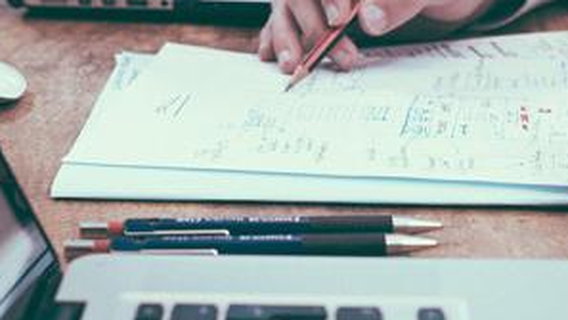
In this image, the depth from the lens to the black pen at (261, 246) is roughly 55.9 cm.
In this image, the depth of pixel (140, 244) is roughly 56.2 cm.
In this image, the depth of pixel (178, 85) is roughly 67.5 cm.
